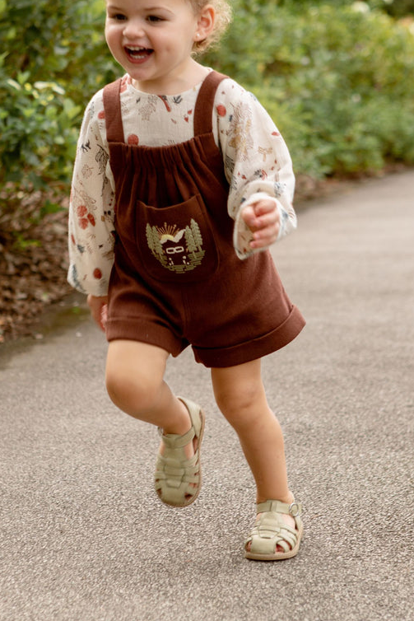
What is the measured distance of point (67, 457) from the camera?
11.4 feet

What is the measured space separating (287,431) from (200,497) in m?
0.67

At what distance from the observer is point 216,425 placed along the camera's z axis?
3.80 m

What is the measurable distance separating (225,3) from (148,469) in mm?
1521

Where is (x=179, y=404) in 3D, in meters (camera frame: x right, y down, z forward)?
(-0.07, 0.26, 2.78)

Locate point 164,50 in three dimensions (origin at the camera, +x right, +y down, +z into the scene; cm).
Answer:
(-10, -64, 246)

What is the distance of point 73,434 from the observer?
3690mm

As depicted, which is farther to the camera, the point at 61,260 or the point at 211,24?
the point at 61,260

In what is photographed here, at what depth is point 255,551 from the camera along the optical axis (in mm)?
2713

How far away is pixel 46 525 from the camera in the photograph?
2.95 meters

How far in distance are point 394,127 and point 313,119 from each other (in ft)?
6.35

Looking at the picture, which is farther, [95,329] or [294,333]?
[95,329]

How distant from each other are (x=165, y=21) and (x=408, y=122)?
10026 mm

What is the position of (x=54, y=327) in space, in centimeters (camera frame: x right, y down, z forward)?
(-78, 9, 516)

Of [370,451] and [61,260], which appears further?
[61,260]

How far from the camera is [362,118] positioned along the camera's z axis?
10.9 m

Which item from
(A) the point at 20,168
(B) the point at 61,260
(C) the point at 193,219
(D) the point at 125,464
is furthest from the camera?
(B) the point at 61,260

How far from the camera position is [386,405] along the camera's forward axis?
402cm

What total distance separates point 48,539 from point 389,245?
5031mm

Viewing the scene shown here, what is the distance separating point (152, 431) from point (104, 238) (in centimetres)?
117

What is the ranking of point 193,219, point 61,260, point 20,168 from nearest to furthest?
1. point 193,219
2. point 20,168
3. point 61,260

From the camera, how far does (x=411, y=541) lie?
9.31ft

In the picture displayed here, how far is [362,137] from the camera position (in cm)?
1104
